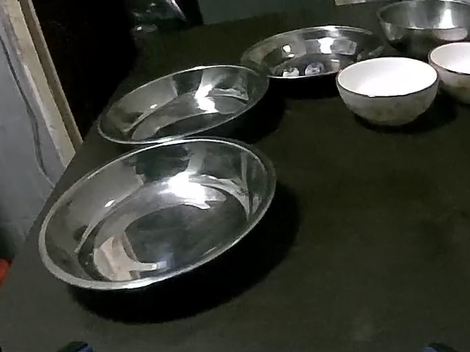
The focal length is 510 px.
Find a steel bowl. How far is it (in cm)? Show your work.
Location: (158, 211)
Edges: (40, 251), (274, 173)
Size in pixels = √((274 − 40)² + (251 − 173)²) = 247 px
True size ≈ 16.2 cm
Depth = focal length × true size / size in pixels = 510 × 16.2 / 247 = 33.4 cm
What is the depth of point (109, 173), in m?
0.387
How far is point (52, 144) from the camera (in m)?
1.177
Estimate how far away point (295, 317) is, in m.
0.269
